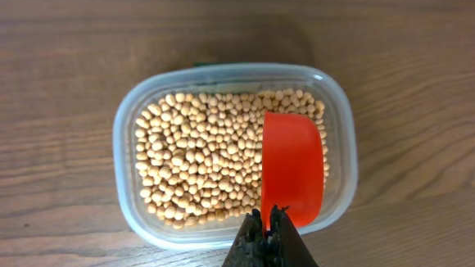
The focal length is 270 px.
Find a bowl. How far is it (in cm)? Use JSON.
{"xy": [239, 78], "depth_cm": 18.4}
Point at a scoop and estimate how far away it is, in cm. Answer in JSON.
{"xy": [291, 144], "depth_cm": 12.9}
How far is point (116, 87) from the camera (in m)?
0.23
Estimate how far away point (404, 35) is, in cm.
27.6
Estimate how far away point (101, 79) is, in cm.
22.9
